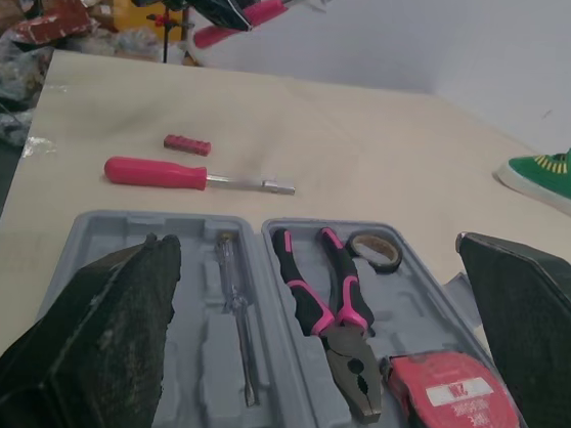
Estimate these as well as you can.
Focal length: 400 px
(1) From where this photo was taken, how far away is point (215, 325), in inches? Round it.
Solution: 9 inches.
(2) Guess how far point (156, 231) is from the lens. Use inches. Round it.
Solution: 11 inches.
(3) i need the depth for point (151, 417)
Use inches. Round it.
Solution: 3 inches.
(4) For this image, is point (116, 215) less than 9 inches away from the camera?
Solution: No.
